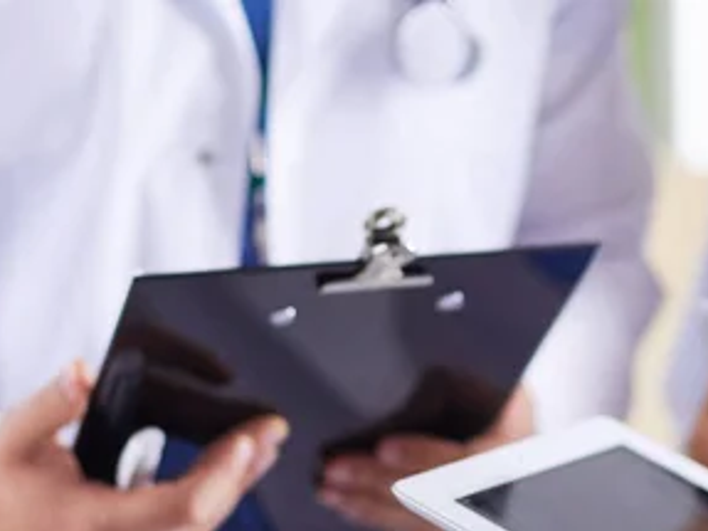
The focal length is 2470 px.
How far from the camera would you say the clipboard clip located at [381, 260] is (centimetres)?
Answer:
Looks like 117.8 centimetres.
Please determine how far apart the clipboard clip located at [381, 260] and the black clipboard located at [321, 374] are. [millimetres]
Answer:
84 millimetres or so.
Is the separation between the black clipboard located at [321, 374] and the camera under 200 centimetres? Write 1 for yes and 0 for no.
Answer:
1
